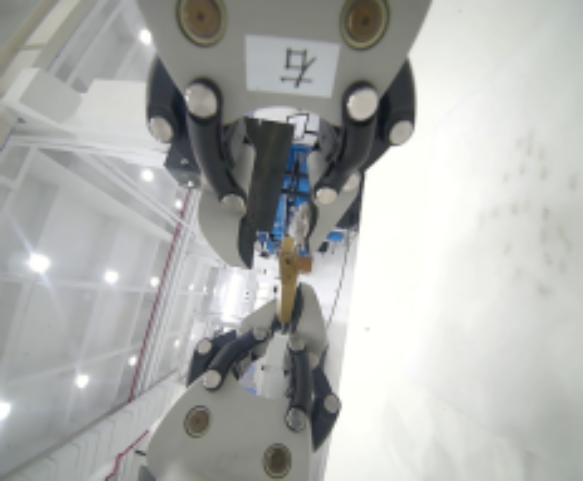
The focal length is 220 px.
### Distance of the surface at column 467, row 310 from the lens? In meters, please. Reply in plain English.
The distance between the lens and the surface at column 467, row 310 is 0.16 m.

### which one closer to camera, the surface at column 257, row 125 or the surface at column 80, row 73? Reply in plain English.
Of the surface at column 257, row 125 and the surface at column 80, row 73, the shallower in depth is the surface at column 257, row 125.

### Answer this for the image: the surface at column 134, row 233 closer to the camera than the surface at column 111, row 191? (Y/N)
N.

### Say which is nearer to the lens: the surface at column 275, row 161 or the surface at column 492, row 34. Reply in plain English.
Looking at the surface at column 275, row 161 and the surface at column 492, row 34, what sits nearer the lens is the surface at column 492, row 34.

